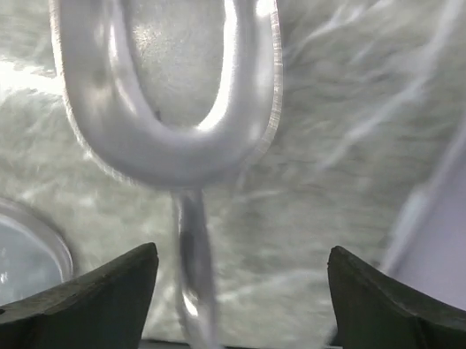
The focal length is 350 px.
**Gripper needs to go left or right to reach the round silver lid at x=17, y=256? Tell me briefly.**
Left.

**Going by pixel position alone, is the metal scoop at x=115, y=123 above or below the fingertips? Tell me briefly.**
In the camera image, the metal scoop at x=115, y=123 is above the fingertips.

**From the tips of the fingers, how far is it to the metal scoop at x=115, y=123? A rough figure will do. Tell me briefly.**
The metal scoop at x=115, y=123 is 9 centimetres away.

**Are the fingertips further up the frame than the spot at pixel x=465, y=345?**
Yes.

